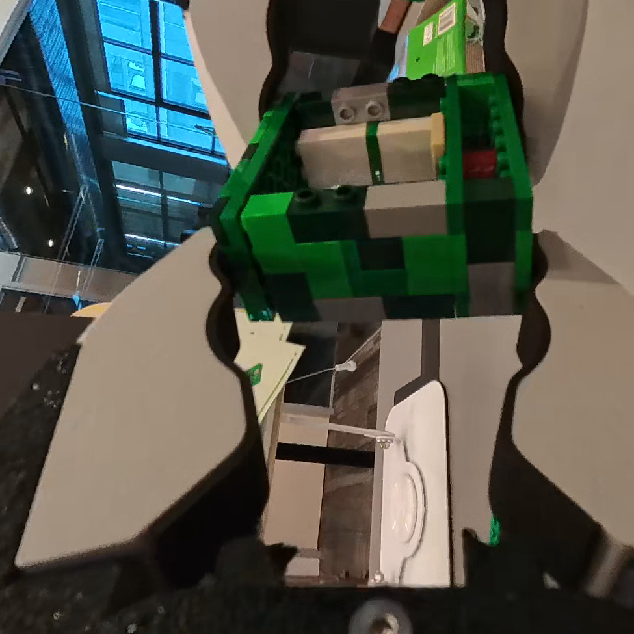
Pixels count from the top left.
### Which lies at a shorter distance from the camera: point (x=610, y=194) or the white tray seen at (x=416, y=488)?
Point (x=610, y=194), by the look of it.

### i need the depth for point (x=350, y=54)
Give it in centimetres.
I'd say 152.9 centimetres.

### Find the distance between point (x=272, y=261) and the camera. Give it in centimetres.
It's 11.5 centimetres away.

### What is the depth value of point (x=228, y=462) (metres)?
Roughly 0.074 metres from the viewpoint.

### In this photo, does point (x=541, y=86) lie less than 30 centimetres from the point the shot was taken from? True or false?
true

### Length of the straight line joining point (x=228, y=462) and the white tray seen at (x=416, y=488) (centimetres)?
~47.5 centimetres

